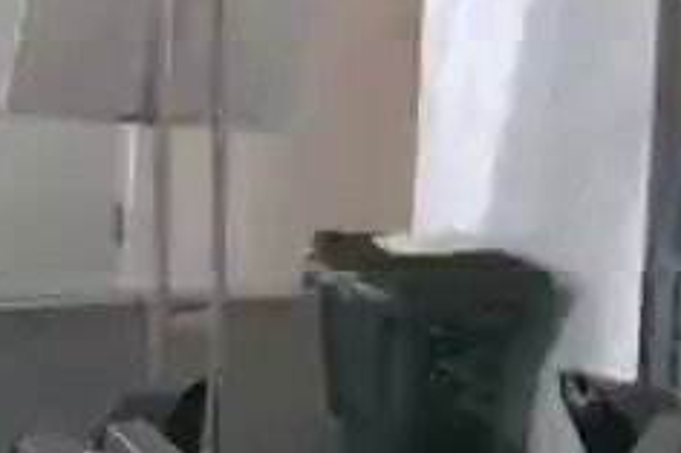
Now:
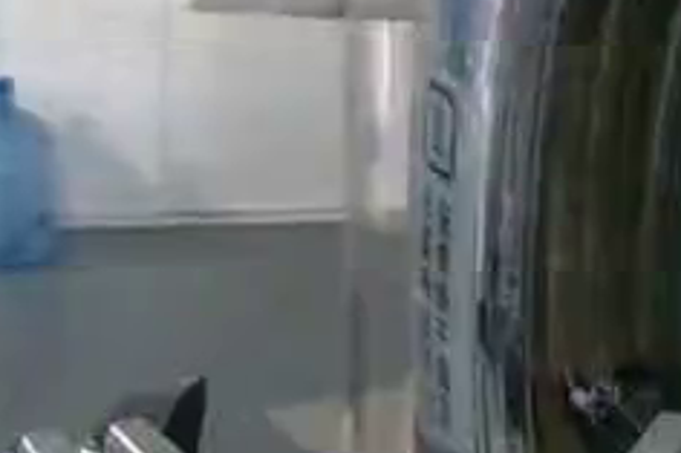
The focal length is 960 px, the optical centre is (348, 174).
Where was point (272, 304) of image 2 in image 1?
[35, 394]
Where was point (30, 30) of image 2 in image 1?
out of view
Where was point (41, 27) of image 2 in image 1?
out of view
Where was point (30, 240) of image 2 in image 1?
out of view
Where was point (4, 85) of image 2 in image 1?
out of view
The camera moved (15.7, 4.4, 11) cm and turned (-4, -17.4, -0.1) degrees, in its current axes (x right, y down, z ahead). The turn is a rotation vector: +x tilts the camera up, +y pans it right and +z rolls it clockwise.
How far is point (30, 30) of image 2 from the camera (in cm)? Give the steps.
Same point in image 1: out of view, so can't triangulate
Depth ≈ 313.7 cm
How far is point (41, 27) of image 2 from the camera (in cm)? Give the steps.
Same point in image 1: out of view, so can't triangulate
Depth ≈ 313.9 cm
